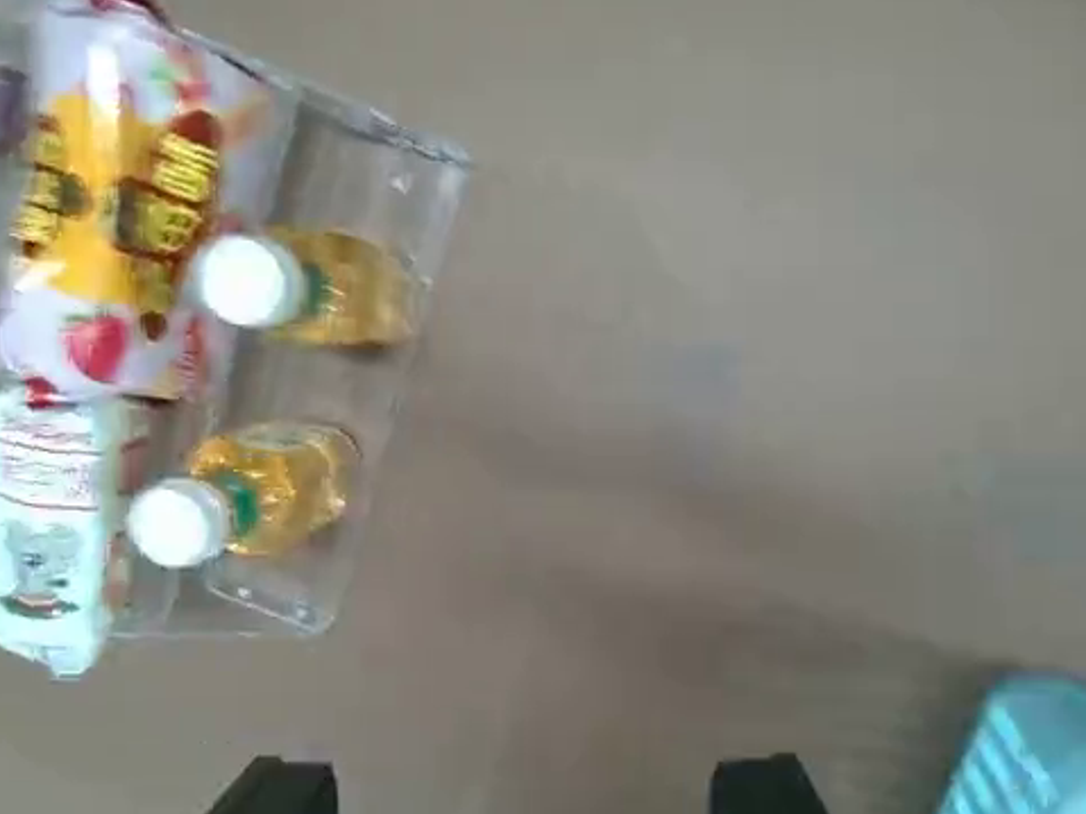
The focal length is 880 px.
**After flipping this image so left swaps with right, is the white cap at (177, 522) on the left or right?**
Right.

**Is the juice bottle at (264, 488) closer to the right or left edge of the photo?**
Left.

